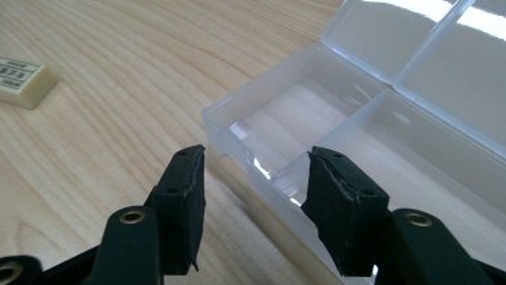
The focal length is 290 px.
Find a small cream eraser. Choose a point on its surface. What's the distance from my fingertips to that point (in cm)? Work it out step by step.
Where the fingertips would meet: at (256, 177), depth ≈ 11.2 cm
Small cream eraser: at (16, 82), depth ≈ 14.6 cm
Ahead = object depth - fingertip depth = 14.6 - 11.2 = 3.4 cm
Right of the fingertips ≈ -11.8 cm
Down from the fingertips ≈ -4.6 cm
Straight-line distance = √(ahead² + right² + down²) = √(3.4² + (-11.8)² + (-4.6)²) = 13.1 cm
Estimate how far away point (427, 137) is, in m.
0.14
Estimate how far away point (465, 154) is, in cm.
12.9
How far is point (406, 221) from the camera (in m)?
0.07
